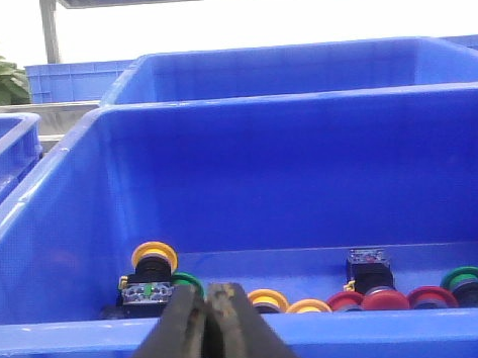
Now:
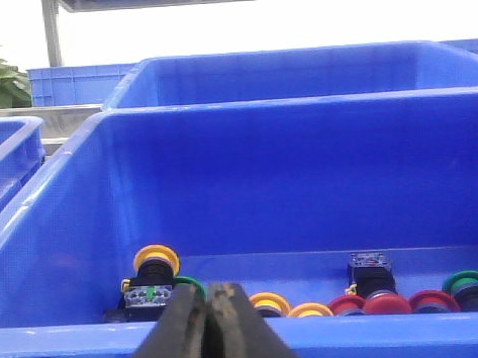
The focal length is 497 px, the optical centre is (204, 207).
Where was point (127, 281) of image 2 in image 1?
[125, 278]
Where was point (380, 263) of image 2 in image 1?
[378, 259]
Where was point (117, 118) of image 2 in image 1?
[115, 114]
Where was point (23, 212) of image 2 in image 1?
[20, 209]
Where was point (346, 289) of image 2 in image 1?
[344, 285]
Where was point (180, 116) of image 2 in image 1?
[178, 112]
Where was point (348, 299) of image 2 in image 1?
[346, 296]
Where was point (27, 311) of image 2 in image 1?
[24, 309]
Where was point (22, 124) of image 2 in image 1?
[19, 121]
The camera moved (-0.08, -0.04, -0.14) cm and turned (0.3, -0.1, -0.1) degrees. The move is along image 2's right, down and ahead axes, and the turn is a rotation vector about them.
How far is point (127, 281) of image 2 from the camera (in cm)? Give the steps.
Same point in image 1: (125, 278)
Lens distortion: small
Corrected for the turn = (125, 278) rotated by (-0.3, 0.1, 0.1) degrees = (126, 281)
Shift in x = 126 - 127 = -1 px, too small to triangulate
Estimated depth ≈ 39.7 cm
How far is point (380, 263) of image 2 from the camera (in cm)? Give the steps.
Same point in image 1: (378, 259)
Lens distortion: small
Corrected for the turn = (378, 259) rotated by (-0.3, 0.1, 0.1) degrees = (379, 262)
Shift in x = 379 - 380 = -1 px, too small to triangulate
Estimated depth ≈ 44.3 cm
